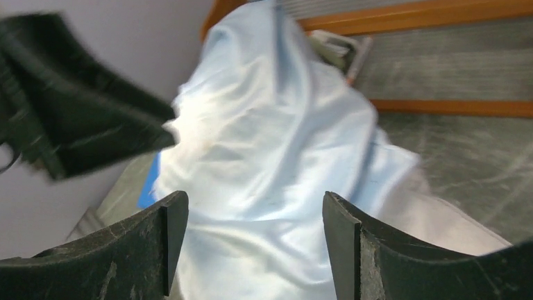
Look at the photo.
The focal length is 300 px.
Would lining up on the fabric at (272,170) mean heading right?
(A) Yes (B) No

A

